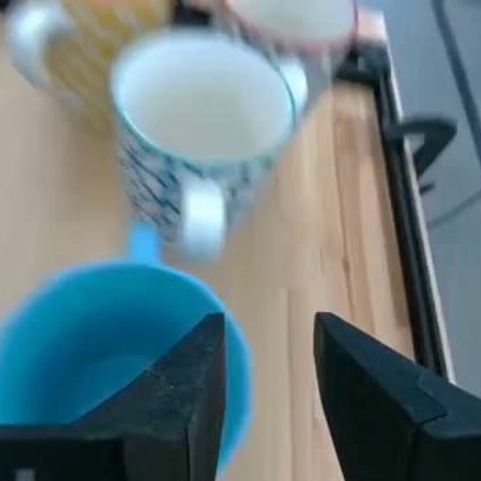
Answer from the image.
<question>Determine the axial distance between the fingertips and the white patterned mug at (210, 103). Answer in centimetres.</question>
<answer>Something like 13.3 centimetres.</answer>
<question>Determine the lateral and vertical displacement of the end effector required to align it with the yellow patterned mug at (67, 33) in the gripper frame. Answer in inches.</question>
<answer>The sideways and vertical offset from the gripper's axis to the yellow patterned mug at (67, 33) is 4.0 inches left and 3.1 inches up.</answer>
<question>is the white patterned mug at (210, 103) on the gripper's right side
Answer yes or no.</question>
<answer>No</answer>
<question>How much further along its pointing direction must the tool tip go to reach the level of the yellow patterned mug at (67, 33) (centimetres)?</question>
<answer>17.3 centimetres ahead.</answer>
